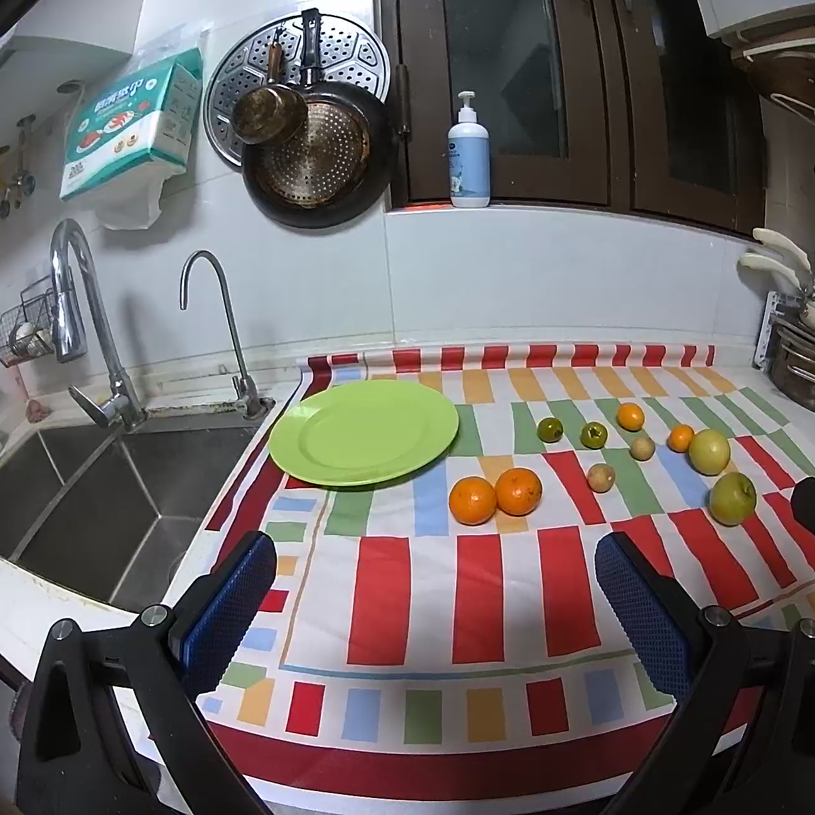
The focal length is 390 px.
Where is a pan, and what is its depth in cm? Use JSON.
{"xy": [319, 179], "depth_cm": 42.5}
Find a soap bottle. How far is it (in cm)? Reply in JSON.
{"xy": [466, 138], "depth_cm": 43.8}
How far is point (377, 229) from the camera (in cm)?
50.6
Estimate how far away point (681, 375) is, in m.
0.565
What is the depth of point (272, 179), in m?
0.419
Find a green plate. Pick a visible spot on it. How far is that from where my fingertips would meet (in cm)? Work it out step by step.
Where the fingertips would meet: at (434, 525), depth ≈ 13.1 cm
Green plate: at (368, 432), depth ≈ 45.2 cm
Forward = object depth − fingertip depth = 45.2 − 13.1 = 32.1 cm
Right of the fingertips ≈ -7.9 cm
Down from the fingertips ≈ -2.6 cm
Distance = √(forward² + right² + down²) = √(32.1² + (-7.9)² + (-2.6)²) = 33.2 cm
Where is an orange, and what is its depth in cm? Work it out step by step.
Pixel: (473, 497)
Edge pixels: (449, 500), (497, 500)
Span in pixels = 497 − 449 = 48 px
Physical span ≈ 4.0 cm
Depth = focal length × physical span ÷ span in pixels = 390 × 4.0 ÷ 48 = 32.5 cm
